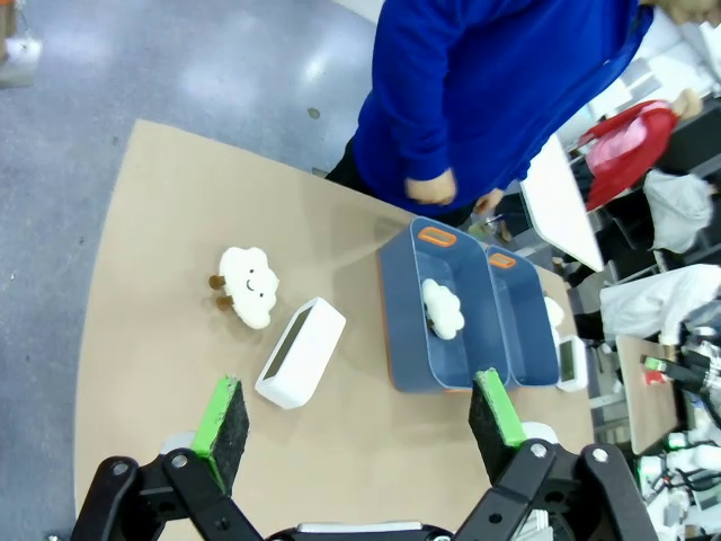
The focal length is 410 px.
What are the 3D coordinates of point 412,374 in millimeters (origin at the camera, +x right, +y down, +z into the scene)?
(76, 141, 574)

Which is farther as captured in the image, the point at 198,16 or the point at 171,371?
the point at 198,16

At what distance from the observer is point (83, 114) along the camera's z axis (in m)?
1.29

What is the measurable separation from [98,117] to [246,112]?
715mm

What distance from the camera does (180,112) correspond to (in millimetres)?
1580

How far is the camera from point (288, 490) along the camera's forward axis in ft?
1.49

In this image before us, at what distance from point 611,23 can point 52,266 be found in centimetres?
157.3

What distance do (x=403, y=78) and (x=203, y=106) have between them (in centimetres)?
147.4

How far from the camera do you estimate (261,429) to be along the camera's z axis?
46.7 cm

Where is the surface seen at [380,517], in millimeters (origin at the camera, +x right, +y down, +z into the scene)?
(29, 343, 512)

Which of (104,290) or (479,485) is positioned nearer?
(104,290)

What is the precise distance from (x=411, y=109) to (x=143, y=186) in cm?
38.9

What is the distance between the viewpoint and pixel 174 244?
48.6cm

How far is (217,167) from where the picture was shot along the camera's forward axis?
56.9 centimetres

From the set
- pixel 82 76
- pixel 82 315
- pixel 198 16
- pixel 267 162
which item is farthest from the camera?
pixel 198 16

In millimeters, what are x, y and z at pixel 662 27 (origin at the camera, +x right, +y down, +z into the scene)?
(2667, -2192, 2369)

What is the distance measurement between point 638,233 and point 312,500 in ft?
9.44

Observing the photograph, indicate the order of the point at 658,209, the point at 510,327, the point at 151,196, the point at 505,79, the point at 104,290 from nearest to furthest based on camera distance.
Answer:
1. the point at 104,290
2. the point at 151,196
3. the point at 505,79
4. the point at 510,327
5. the point at 658,209

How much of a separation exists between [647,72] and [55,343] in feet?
14.82

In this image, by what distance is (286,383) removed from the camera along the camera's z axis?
0.44m

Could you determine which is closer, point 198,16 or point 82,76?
point 82,76

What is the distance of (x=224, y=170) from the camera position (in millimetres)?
574

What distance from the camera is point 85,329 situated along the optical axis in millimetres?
381
